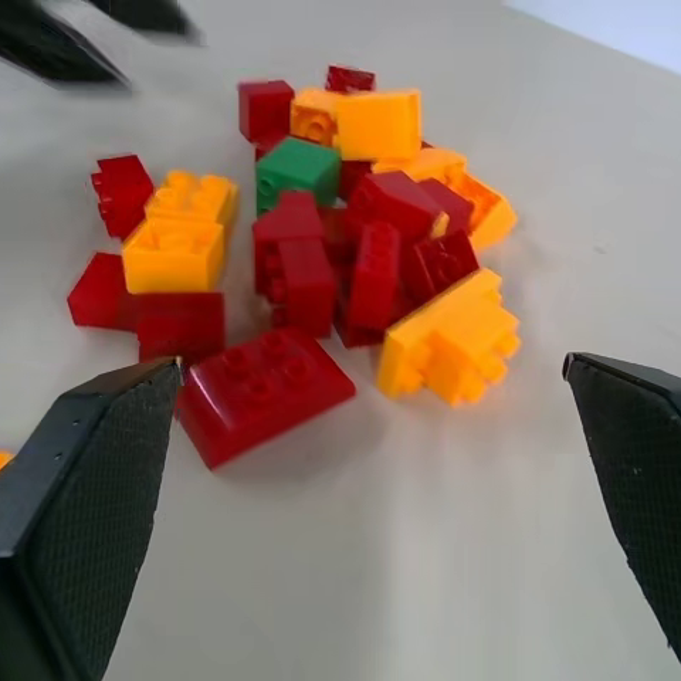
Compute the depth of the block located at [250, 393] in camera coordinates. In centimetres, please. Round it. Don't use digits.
nineteen centimetres
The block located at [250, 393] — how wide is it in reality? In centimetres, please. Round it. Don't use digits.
three centimetres
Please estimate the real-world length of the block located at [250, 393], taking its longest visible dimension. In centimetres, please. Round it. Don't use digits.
six centimetres
